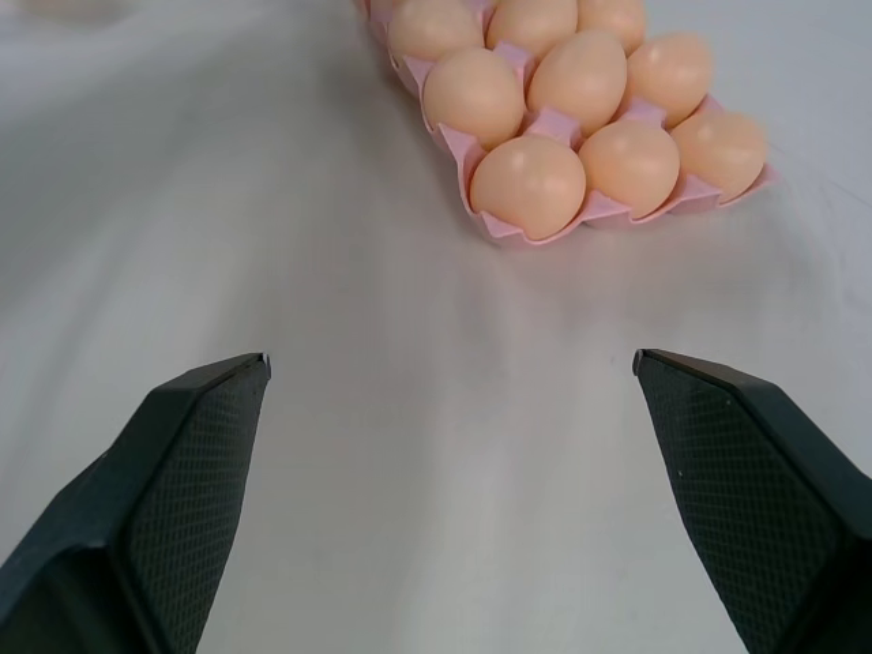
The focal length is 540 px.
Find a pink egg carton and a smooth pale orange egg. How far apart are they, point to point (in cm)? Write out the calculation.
Pink egg carton: at (695, 196), depth ≈ 21.4 cm
Smooth pale orange egg: at (631, 162), depth ≈ 20.0 cm
Difference in the image plane ≈ 3.3 cm
Depth difference = 21.4 − 20.0 = 1.4 cm
Total distance = √(difference in the image plane² + depth difference²) = √(3.3² + 1.4²) = 3.6 cm
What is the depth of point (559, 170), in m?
0.190
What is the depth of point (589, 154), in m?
0.208
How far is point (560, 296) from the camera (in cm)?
22.4
